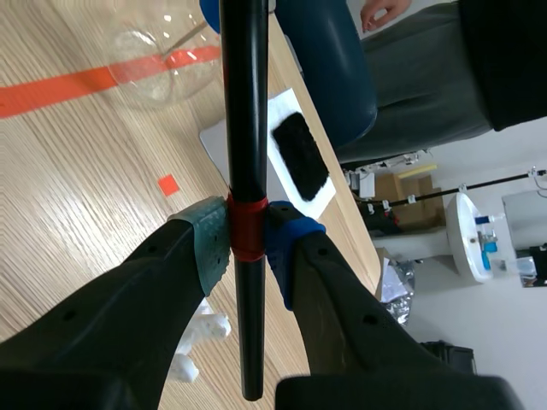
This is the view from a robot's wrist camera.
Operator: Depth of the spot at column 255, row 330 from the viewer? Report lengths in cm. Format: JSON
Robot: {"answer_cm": 14.6}
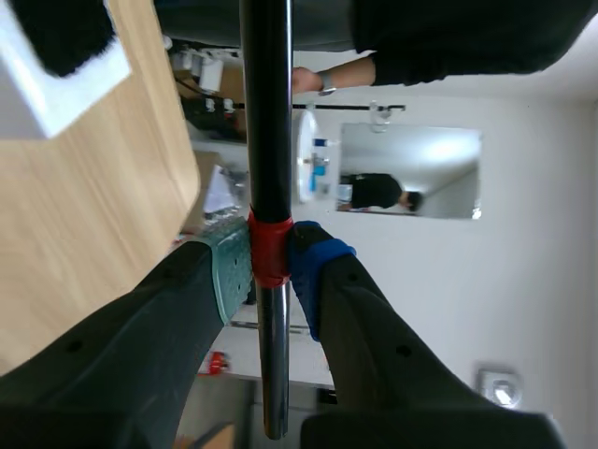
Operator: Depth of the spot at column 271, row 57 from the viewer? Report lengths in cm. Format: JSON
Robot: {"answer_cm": 9.2}
